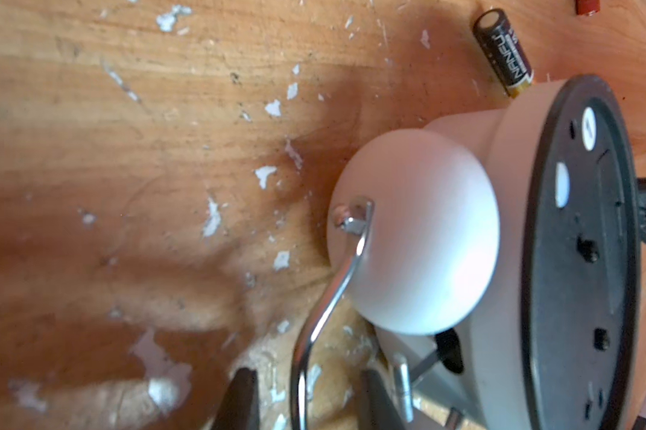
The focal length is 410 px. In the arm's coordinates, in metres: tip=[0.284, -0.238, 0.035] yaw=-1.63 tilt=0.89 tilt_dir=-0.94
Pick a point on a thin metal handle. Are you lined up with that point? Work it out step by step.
Thin metal handle: pixel (351, 216)
Spot straight below the gripper: (310, 384)
Error right in the image ~ 0.007 m
Error up in the image ~ 0.037 m
Image right, in the arm's axes = (cos(yaw), sin(yaw)) = (cos(-1.63), sin(-1.63)) = (-0.059, -0.998)
Image up, in the arm's axes = (-sin(yaw), cos(yaw)) = (0.998, -0.059)
Move = error right * image right + error up * image up = 0.007 * (-0.059, -0.998) + 0.037 * (0.998, -0.059) = (0.037, -0.009) m
Goal = tip + move = (0.284, -0.238) + (0.037, -0.009) = (0.321, -0.247) m
Distance to move = sqrt(0.037**2 + (-0.009)**2) = 0.038 m
Lined up (within 0.02 m)? 0.038 >= 0.02, so no
